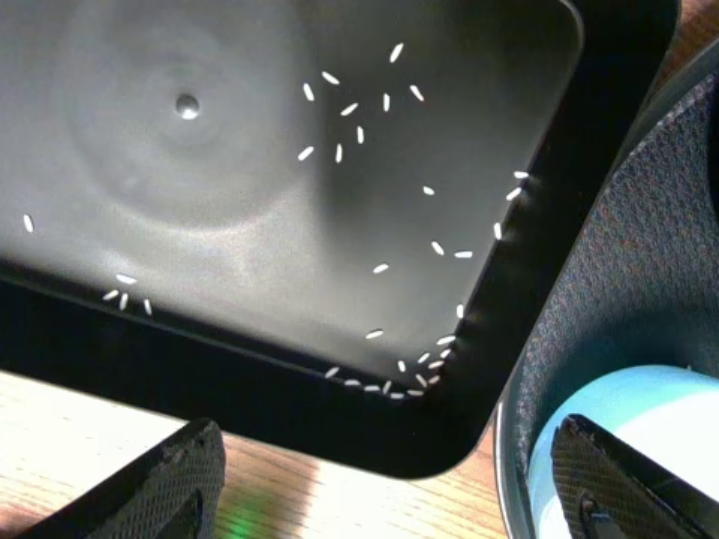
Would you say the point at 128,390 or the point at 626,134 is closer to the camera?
the point at 626,134

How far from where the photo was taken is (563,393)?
0.697 feet

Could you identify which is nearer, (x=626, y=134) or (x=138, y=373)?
(x=626, y=134)

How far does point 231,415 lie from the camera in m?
0.186

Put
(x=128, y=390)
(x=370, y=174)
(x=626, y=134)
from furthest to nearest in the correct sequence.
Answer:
1. (x=370, y=174)
2. (x=128, y=390)
3. (x=626, y=134)

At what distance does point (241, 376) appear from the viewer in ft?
0.687

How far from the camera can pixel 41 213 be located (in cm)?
20.5

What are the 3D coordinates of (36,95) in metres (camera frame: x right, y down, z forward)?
(-0.123, -0.067, 0.193)

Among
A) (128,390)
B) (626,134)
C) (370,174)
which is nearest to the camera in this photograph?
(626,134)

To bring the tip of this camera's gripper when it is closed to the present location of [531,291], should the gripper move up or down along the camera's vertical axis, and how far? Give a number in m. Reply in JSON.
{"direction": "up", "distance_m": 0.026}

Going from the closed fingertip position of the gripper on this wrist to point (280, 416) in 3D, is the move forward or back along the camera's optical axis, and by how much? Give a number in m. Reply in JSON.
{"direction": "forward", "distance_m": 0.100}

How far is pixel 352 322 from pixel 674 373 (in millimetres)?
140

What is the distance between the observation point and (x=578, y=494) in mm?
85

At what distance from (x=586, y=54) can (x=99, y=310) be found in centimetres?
23.0

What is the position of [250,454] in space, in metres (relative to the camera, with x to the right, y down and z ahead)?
(-0.048, 0.082, 0.219)

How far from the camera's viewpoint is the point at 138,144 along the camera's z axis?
200 millimetres

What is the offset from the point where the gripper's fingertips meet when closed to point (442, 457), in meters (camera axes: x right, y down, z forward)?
(0.029, 0.044, 0.104)

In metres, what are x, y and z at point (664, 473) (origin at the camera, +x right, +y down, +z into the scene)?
(0.044, 0.029, 0.066)

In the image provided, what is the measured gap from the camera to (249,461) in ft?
0.722

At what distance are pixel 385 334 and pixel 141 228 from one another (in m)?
0.114

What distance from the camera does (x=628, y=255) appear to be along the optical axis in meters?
0.196

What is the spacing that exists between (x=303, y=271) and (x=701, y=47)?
0.192 m

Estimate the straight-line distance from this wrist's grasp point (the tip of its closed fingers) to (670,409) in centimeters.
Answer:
12.3

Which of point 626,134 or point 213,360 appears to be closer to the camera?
point 626,134

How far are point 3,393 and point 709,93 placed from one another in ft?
1.023

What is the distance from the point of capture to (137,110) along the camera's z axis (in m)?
0.197

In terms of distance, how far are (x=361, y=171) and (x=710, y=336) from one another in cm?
17.4
